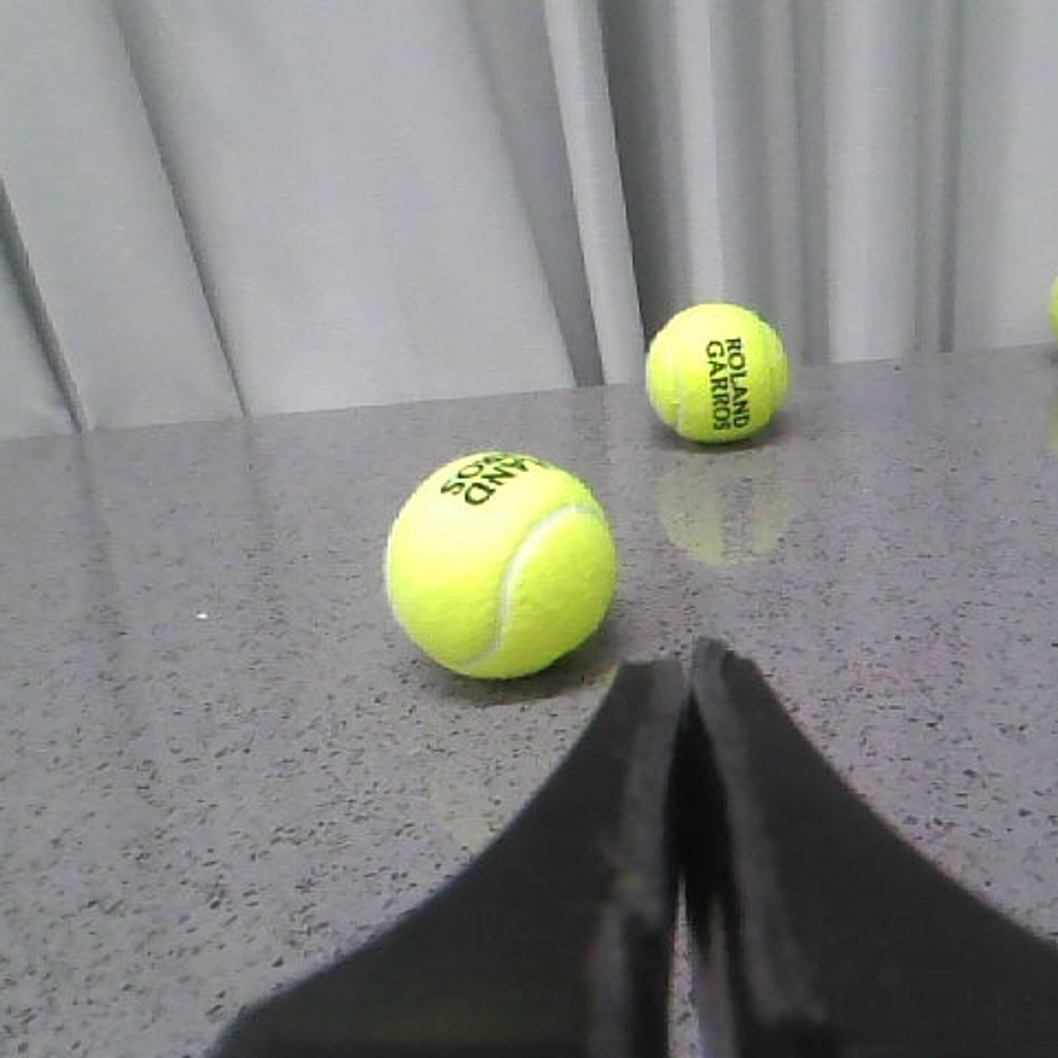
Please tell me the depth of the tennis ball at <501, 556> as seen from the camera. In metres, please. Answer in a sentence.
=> In camera coordinates, the tennis ball at <501, 556> has a depth of 0.301 metres.
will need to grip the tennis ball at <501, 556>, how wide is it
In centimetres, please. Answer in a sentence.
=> The tennis ball at <501, 556> is roughly 6.8 centimetres across.
